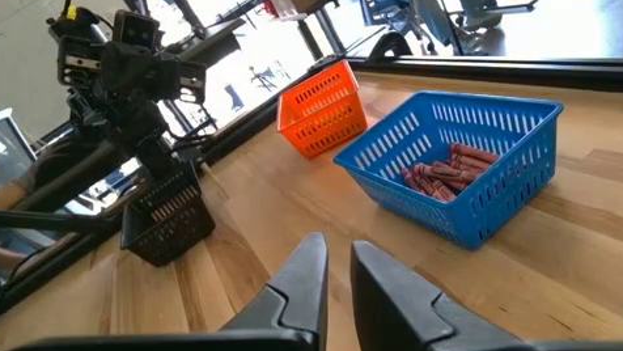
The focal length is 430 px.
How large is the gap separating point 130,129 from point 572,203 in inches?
22.80

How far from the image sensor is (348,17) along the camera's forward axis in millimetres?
3474

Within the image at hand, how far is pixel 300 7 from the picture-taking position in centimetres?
232.2

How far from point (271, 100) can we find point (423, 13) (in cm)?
230.6

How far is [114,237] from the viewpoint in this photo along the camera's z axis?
69.0cm

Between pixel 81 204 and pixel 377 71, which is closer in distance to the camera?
pixel 377 71

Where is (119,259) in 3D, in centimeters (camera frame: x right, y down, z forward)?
(-27.4, 12.1, 60.2)

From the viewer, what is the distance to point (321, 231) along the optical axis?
408 millimetres

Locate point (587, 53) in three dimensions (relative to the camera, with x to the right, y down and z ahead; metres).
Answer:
(1.345, -0.597, 2.079)

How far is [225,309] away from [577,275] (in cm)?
27.7

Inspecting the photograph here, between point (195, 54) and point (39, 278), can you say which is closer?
point (39, 278)

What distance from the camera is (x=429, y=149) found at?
0.408 meters

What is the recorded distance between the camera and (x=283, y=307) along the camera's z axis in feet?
0.220

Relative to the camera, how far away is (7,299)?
662 millimetres

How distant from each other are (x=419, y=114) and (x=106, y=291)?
17.35 inches

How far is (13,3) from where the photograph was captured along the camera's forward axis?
266.0 centimetres

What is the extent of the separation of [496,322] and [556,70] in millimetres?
273

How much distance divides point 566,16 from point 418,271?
280.0cm

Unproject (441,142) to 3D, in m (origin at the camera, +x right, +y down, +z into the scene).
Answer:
(0.125, -0.032, 0.408)

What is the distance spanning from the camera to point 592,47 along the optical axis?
6.862ft

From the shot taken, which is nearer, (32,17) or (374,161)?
(374,161)

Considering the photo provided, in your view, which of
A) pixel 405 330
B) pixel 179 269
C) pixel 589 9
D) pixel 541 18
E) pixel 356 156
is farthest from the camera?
pixel 541 18

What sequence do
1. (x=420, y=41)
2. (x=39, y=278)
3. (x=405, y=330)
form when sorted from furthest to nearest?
(x=420, y=41)
(x=39, y=278)
(x=405, y=330)
